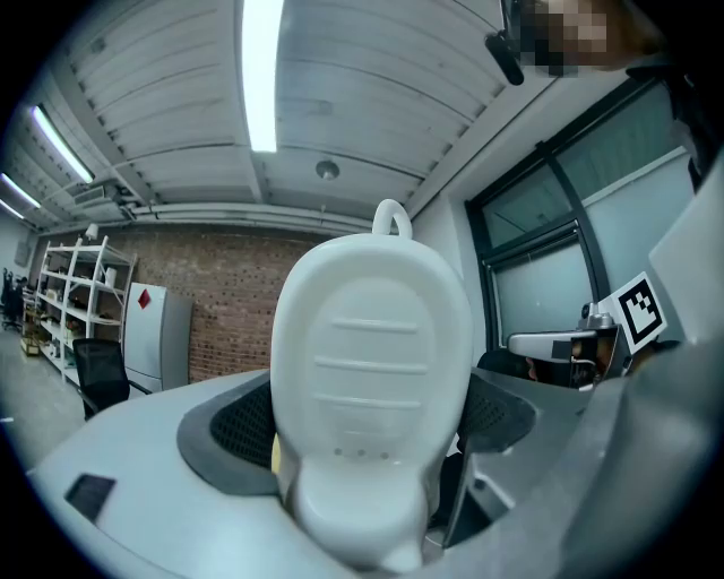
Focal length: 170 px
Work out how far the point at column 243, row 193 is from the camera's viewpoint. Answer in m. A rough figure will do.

1.71 meters.

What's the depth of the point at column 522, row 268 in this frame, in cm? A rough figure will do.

108 centimeters.

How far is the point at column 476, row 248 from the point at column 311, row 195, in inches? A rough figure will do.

76 inches.

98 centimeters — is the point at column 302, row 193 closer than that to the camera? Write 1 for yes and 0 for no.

0

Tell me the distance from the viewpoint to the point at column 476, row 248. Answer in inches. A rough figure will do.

55 inches.

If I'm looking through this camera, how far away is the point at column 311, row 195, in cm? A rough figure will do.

190 centimeters.

